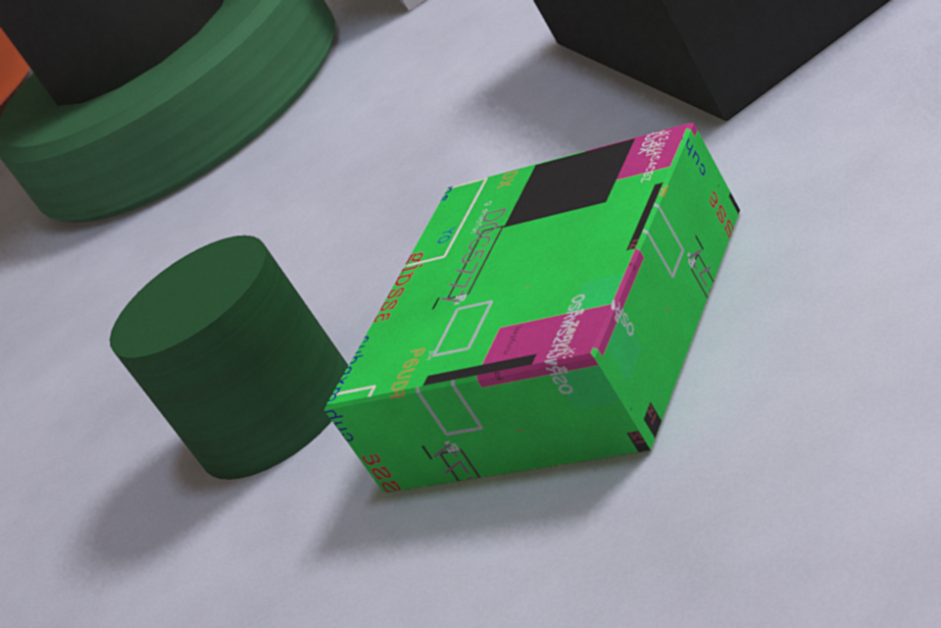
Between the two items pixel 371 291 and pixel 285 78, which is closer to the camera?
pixel 371 291

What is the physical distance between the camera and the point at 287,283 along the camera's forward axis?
0.47 metres

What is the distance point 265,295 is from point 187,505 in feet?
0.20

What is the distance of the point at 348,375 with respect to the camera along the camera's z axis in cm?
42.7

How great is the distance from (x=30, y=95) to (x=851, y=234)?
39.0cm

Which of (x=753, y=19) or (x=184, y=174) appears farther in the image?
(x=184, y=174)

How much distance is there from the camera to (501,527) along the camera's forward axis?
0.40 meters

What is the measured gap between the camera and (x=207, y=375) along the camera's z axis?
1.496 feet

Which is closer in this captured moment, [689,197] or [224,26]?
[689,197]

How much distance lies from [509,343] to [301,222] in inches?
7.57

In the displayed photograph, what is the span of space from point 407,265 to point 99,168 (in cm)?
22.8

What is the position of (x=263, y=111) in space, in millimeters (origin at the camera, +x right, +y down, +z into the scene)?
(-73, -71, 653)

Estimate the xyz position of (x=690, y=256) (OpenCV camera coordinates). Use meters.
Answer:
(0.050, -0.013, 0.426)

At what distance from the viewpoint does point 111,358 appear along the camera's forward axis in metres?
0.57

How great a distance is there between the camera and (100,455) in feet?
1.72

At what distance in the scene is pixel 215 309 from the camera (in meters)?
0.46

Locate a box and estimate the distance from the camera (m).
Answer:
(540, 316), 0.404 m

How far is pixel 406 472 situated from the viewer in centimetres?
42.7
